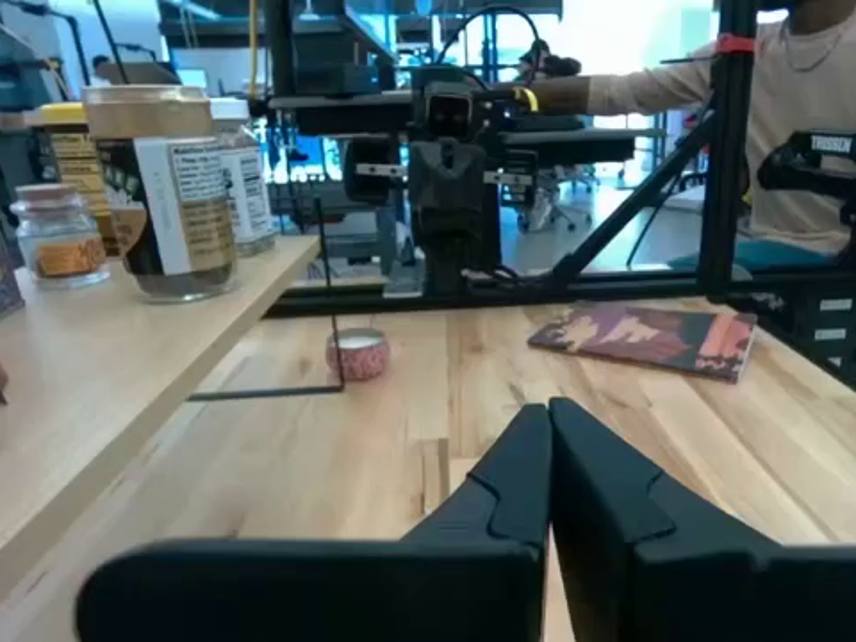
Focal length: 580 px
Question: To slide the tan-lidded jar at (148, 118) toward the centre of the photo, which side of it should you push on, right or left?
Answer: left

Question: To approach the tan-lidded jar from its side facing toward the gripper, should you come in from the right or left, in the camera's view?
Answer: right

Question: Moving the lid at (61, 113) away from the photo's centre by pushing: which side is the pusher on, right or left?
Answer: right

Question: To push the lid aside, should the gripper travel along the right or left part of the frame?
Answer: left

